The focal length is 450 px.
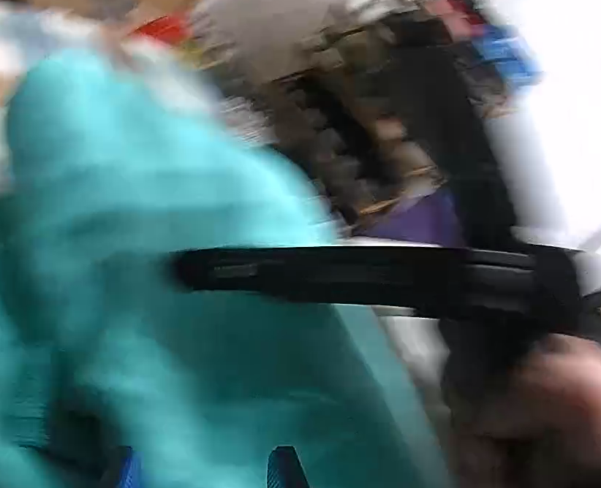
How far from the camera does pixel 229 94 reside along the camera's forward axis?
165.6 centimetres

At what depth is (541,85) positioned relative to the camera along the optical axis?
1.643 metres

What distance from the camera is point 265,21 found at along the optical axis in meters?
2.081

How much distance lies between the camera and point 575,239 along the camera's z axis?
161.8 cm
